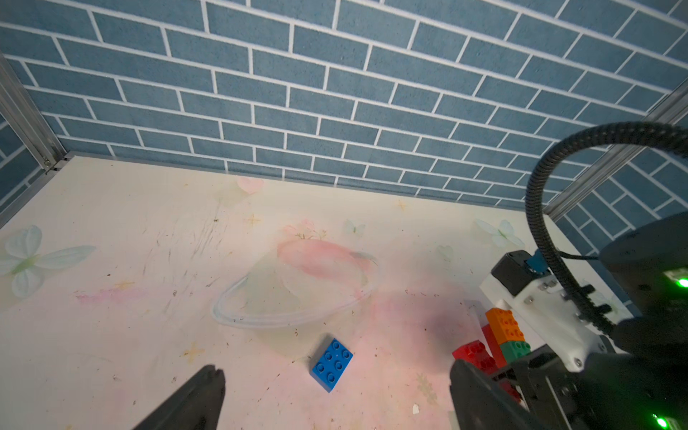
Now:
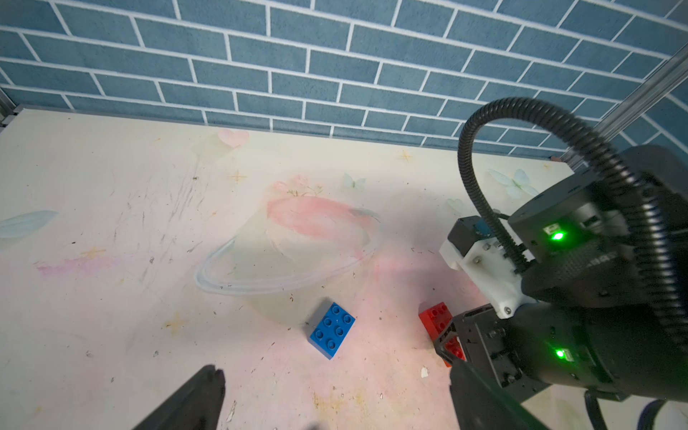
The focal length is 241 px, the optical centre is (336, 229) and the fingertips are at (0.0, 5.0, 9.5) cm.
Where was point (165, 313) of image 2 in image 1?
[184, 342]
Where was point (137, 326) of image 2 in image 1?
[159, 354]
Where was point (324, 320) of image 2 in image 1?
[325, 355]
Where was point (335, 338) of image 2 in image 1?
[335, 372]
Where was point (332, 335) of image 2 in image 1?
[332, 369]
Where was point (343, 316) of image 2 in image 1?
[342, 351]
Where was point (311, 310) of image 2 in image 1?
[313, 345]
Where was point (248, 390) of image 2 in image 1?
[254, 418]
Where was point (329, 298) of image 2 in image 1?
[330, 334]
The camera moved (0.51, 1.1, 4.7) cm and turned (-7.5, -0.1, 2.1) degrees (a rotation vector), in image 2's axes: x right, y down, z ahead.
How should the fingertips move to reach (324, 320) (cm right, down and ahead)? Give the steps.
In image 1: (325, 355)
Lens distortion: small
Without the rotation = (325, 355) rotated by (7.5, 0.1, -2.1) degrees = (330, 317)
Shift in x = 330 - 324 = 6 px, too small to triangulate
Estimated depth ≈ 26.9 cm
Right of the camera ≈ -1.3 cm
Down from the camera ≈ 9.4 cm
Offset = (right, down, depth) - fingertips = (-1.3, 9.4, 26.9) - (0.0, 5.0, 9.5) = (-1.3, 4.4, 17.4) cm
Would closing now pinch that exact spot? no
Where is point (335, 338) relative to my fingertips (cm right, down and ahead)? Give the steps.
In image 1: (335, 372)
Lens distortion: small
Without the rotation = (335, 372) rotated by (7.5, 0.1, -2.1) degrees = (340, 332)
Shift in y = 332 - 338 = -6 px, too small to triangulate
Estimated depth ≈ 26.4 cm
Right of the camera ≈ -0.1 cm
Down from the camera ≈ 11.1 cm
Offset = (right, down, depth) - fingertips = (-0.1, 11.1, 26.4) - (0.0, 5.0, 9.5) = (-0.1, 6.1, 16.9) cm
Would closing now pinch that exact spot? no
